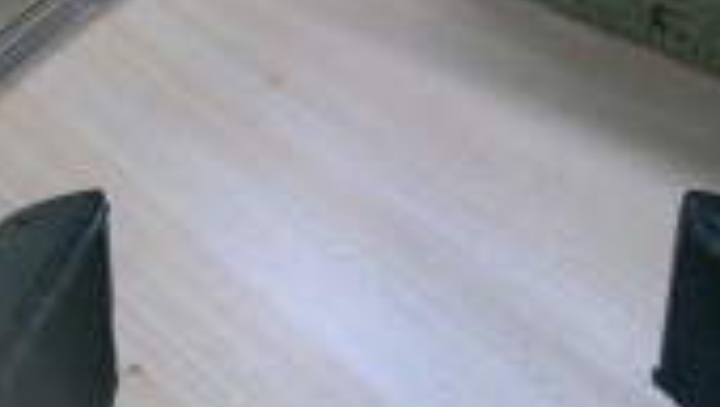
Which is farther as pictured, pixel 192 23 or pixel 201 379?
pixel 192 23

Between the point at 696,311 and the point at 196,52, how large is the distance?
0.574ft

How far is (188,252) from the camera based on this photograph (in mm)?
201

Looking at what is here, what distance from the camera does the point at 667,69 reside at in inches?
7.58

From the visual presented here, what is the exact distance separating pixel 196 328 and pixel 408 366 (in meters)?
0.047

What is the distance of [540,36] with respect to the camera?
0.209 meters

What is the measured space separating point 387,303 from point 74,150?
0.331 ft

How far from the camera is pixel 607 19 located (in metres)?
0.199

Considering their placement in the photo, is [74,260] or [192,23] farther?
[192,23]

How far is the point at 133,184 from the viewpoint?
0.719 feet

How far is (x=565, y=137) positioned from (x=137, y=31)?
12.8cm

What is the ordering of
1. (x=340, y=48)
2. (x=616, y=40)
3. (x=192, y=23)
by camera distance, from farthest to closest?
(x=192, y=23) → (x=340, y=48) → (x=616, y=40)

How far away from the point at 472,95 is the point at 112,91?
99 millimetres

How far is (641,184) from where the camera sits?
178mm

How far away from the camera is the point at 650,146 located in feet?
0.601

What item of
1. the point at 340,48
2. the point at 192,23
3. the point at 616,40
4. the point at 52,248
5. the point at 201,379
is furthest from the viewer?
the point at 192,23

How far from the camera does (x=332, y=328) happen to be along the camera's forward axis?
0.179m

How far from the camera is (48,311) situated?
80mm

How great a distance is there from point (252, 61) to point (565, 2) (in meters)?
0.079

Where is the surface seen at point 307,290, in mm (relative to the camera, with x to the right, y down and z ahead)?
(-11, 17, 186)

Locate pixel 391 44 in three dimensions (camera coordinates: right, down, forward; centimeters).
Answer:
(0.7, -3.8, 22.2)

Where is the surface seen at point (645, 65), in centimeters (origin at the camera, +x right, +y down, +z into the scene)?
(5.9, -2.9, 19.5)

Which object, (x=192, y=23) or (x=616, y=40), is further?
(x=192, y=23)
